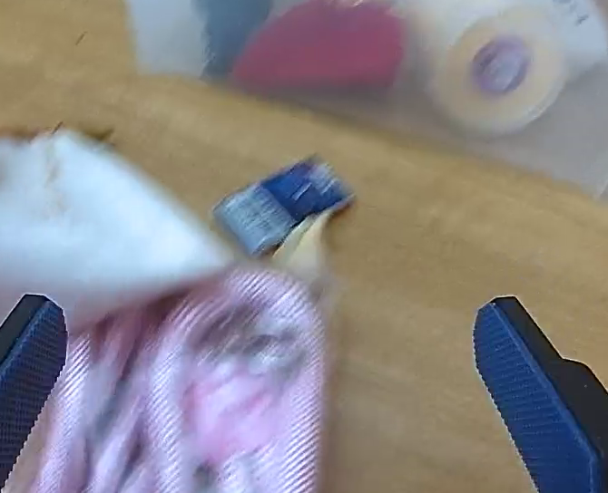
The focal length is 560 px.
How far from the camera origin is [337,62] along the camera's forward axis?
22.7 centimetres

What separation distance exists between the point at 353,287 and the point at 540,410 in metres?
0.118

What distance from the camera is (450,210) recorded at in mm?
227

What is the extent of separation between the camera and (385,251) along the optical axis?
0.694ft

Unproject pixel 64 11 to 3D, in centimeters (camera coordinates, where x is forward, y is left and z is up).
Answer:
(29.8, 14.6, 14.0)

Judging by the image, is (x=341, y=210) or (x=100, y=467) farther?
(x=341, y=210)

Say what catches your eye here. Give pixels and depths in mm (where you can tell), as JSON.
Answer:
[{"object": "white drawstring pouch", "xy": [41, 226], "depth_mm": 148}, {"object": "pink mesh pouch", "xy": [186, 452]}, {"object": "blue card pack", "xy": [281, 203], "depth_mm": 212}]

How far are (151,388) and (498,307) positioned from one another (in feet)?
0.303

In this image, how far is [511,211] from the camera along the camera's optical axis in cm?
22.9

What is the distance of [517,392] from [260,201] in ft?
0.447

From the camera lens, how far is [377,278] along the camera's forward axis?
20.4 cm

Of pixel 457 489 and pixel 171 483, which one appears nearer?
pixel 171 483

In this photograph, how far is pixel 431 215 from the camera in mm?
224

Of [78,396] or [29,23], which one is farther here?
[29,23]

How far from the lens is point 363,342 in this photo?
7.38 inches

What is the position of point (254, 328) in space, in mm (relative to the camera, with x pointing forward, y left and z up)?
(158, 14, -23)

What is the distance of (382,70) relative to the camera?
22.2cm

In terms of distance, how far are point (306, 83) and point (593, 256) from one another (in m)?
0.148
